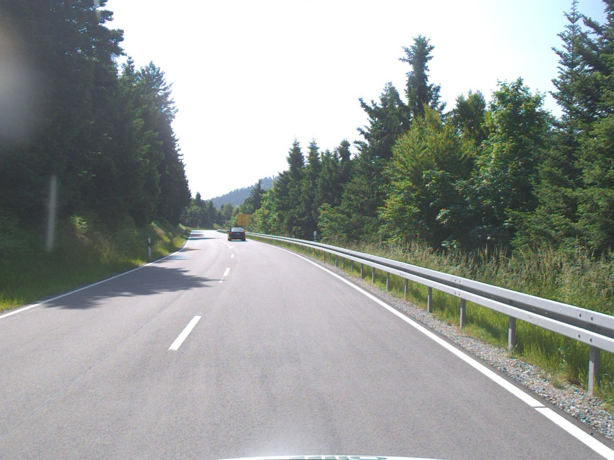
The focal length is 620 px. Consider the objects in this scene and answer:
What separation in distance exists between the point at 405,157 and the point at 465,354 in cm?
2722

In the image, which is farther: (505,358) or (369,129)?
(369,129)

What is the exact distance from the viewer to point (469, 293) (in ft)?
30.9

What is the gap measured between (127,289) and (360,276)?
7.56 meters

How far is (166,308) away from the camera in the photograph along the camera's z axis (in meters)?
11.9

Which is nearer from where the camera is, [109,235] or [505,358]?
[505,358]

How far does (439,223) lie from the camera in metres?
34.4

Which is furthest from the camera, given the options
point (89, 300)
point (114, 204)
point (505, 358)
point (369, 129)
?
point (369, 129)

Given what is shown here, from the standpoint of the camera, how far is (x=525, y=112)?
93.8 feet

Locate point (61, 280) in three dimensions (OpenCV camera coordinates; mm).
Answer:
(-7359, 1430, 18536)

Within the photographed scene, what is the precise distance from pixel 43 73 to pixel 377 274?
48.9 feet

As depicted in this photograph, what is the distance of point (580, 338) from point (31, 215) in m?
21.1

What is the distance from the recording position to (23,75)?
23.0 m

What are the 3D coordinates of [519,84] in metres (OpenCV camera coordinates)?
(10.20, -6.66, 29.71)

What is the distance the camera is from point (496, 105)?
31054mm

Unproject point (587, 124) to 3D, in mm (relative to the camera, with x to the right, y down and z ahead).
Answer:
(8276, -2978, 18309)

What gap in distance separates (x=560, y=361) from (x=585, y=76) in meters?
14.7

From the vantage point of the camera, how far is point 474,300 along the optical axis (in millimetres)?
9171

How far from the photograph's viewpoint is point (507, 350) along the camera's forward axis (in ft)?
26.6

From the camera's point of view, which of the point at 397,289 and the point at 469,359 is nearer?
the point at 469,359

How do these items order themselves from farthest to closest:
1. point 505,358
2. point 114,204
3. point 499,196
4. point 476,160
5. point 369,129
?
1. point 369,129
2. point 114,204
3. point 476,160
4. point 499,196
5. point 505,358

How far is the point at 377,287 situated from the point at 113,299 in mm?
6711

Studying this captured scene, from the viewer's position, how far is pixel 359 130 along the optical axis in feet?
136
